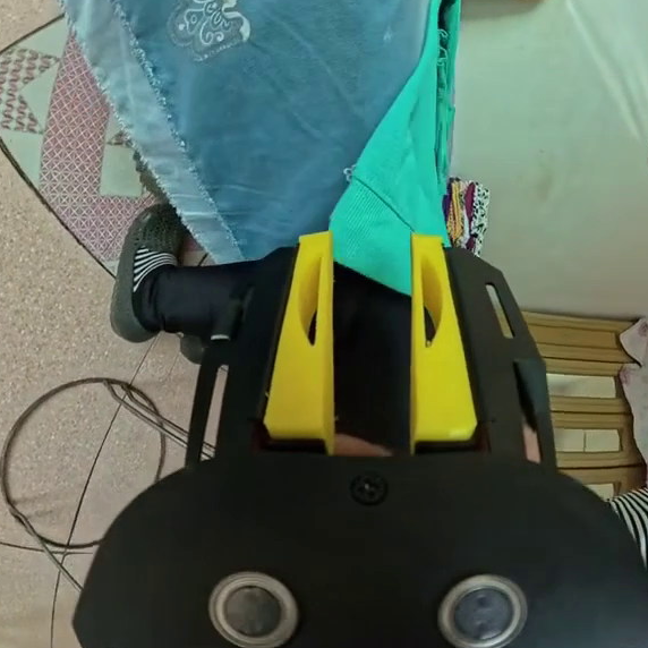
Along the camera's viewing axis, pixel (583, 35) is 59 centimeters out.
Of the two, pixel (537, 45) and pixel (161, 321), the farther is pixel (537, 45).
Pixel (320, 142) sits 30 centimeters from the camera.
Pixel (612, 301) is at a depth of 188 centimeters.
From where the picture was taken, pixel (512, 263) is about 190 centimeters away.
